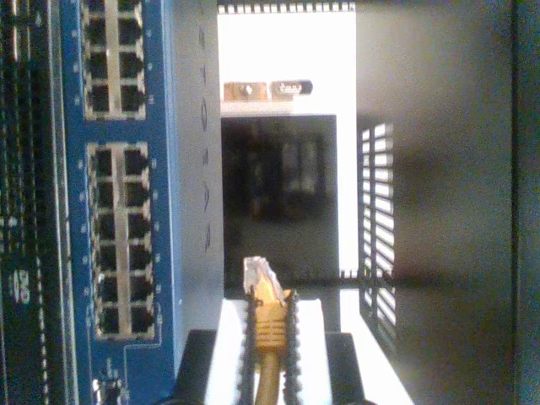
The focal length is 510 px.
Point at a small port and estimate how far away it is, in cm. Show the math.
Location: (137, 194)
Opposite edges: (137, 181), (137, 206)
Size in the image = 206 - 181 = 25 px
Real size: about 1.1 cm
Distance from the camera = focal length * real size / size in the image = 510 * 1.1 / 25 = 22.4 cm
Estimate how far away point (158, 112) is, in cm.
22.7
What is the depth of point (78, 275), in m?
0.23
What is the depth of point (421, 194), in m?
0.39
